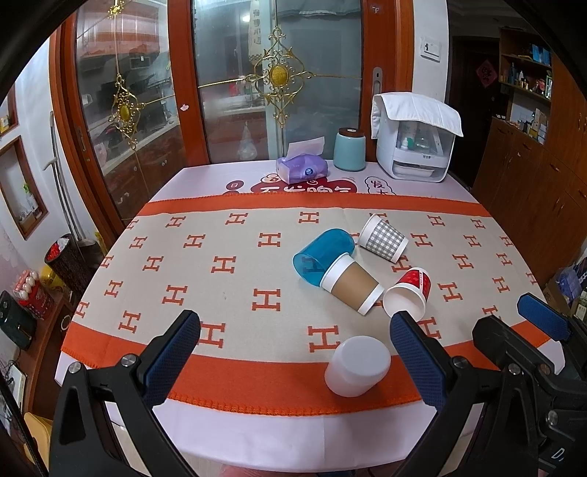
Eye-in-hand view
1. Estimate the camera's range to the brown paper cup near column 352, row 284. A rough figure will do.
0.32 meters
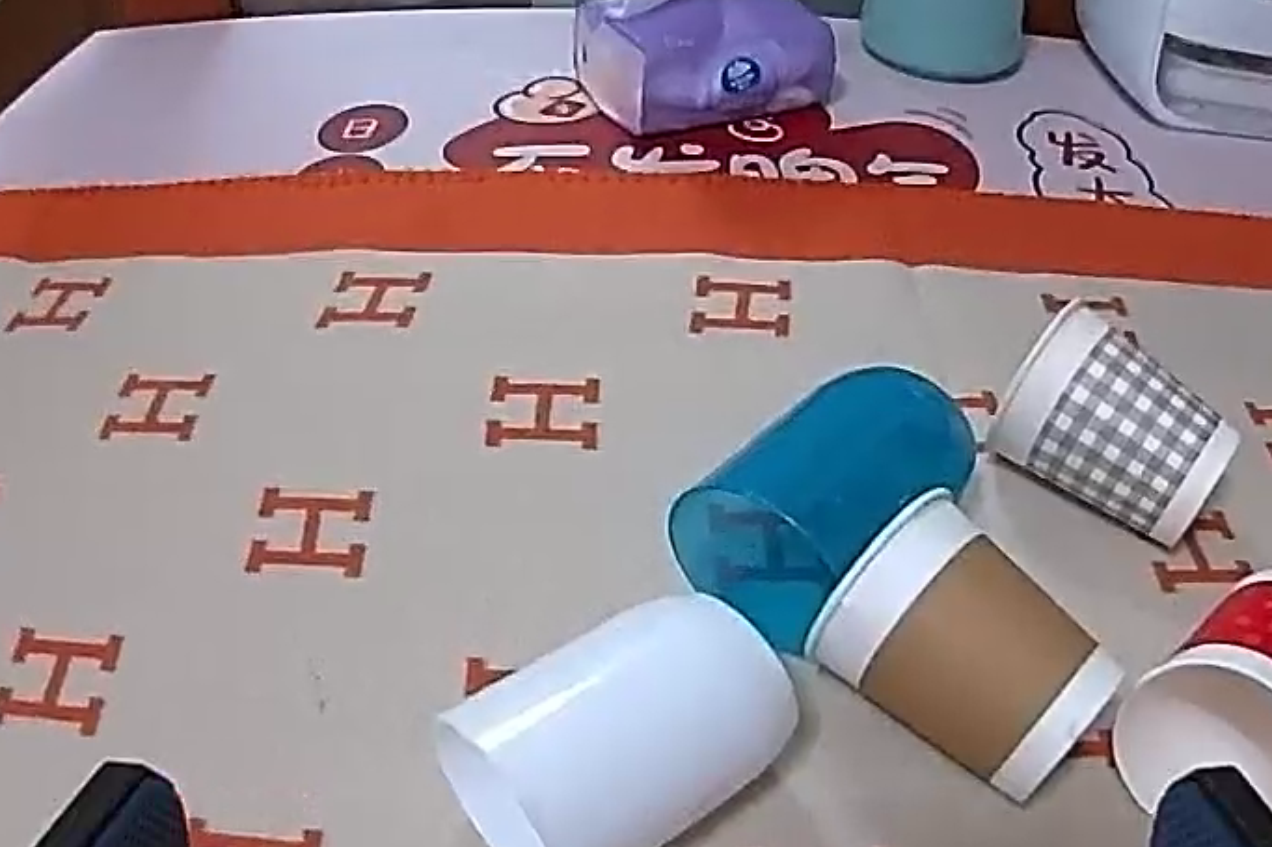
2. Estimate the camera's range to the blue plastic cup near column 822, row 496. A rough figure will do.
0.36 meters
